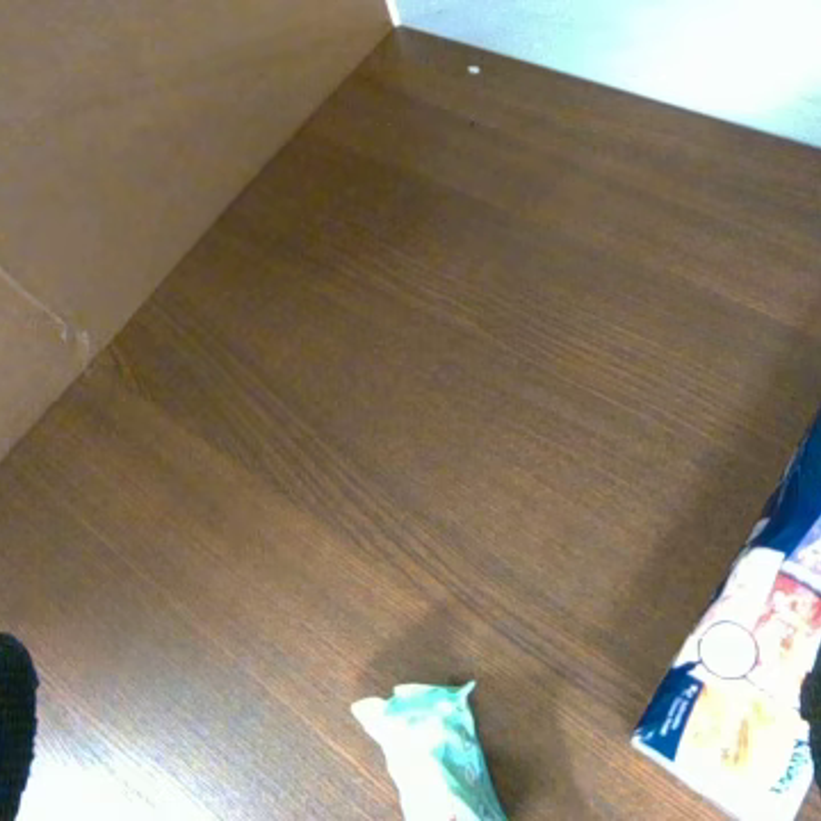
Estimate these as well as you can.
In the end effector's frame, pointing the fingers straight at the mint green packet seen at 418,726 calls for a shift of 1.5 cm to the left and 23.7 cm down.
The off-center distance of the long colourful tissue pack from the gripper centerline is 18.0 cm to the right.
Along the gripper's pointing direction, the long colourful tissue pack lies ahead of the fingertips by 21.7 cm.
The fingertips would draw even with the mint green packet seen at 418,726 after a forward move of 19.7 cm.
